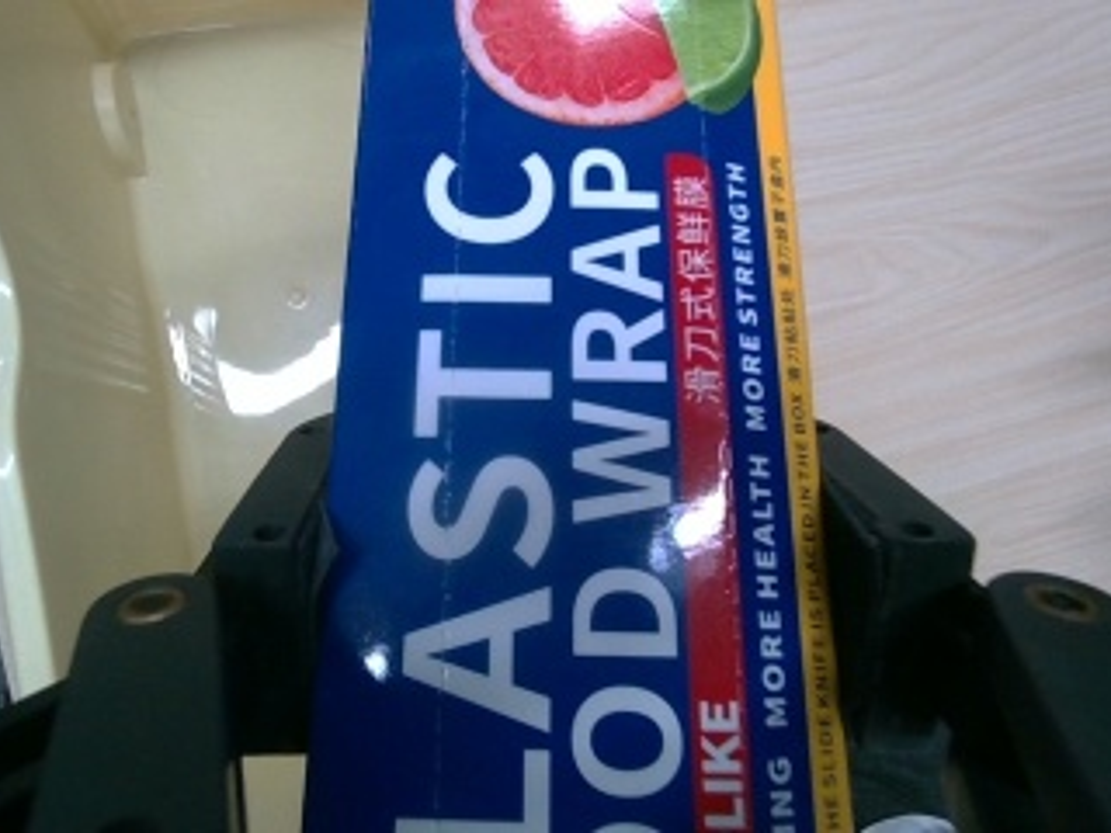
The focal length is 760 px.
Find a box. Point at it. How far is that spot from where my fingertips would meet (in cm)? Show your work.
Where the fingertips would meet: pixel (547, 467), depth ≈ 11.4 cm
Box: pixel (564, 432), depth ≈ 9.0 cm
Forward = object depth - fingertip depth = 9.0 - 11.4 = -2.4 cm
Right of the fingertips ≈ 0.0 cm
Down from the fingertips ≈ -0.6 cm
Total distance = √(forward² + right² + down²) = √((-2.4)² + 0.0² + (-0.6)²) = 2.5 cm
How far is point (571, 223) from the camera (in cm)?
9.8
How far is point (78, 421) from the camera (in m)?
0.26
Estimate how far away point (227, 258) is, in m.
0.37
